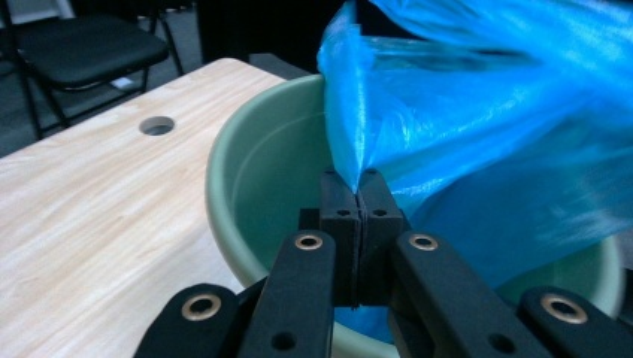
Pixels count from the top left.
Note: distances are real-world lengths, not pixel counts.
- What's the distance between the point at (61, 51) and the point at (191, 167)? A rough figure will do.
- approx 83 cm
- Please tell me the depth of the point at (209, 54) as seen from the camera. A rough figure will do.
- The point at (209, 54) sits about 149 cm away.
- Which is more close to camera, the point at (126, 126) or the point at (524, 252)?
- The point at (524, 252), by the look of it.
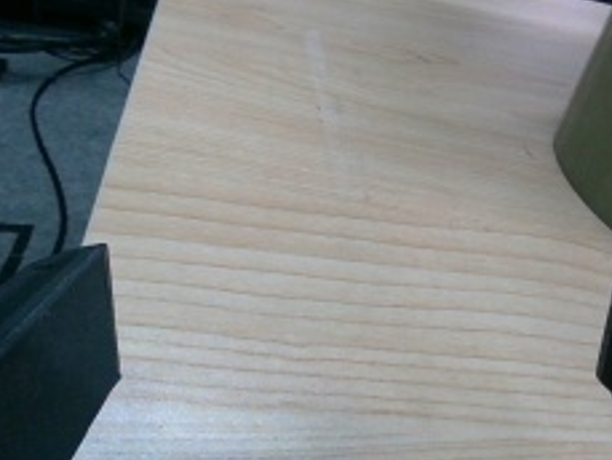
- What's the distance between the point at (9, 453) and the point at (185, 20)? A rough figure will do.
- approx 26 cm
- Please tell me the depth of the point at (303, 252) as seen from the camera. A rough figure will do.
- The point at (303, 252) sits about 18 cm away.
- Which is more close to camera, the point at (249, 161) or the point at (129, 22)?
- The point at (249, 161), by the look of it.
